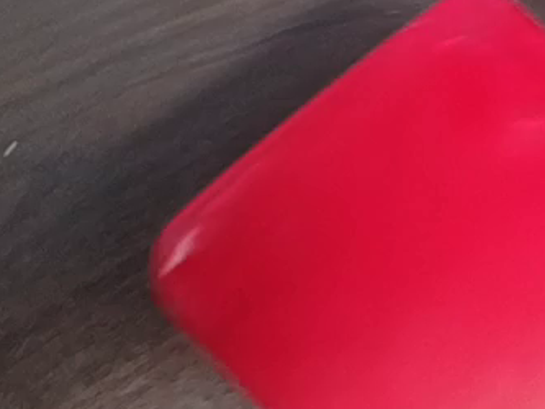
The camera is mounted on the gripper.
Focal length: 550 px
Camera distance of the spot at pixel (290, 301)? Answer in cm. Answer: 17.2 cm
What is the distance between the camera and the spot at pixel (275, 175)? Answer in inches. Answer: 7.2 in
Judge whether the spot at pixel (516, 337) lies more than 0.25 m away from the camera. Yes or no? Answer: no
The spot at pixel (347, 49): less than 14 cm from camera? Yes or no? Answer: no
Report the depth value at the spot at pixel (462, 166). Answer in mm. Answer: 186 mm
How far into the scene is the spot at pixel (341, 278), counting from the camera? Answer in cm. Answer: 17.4 cm
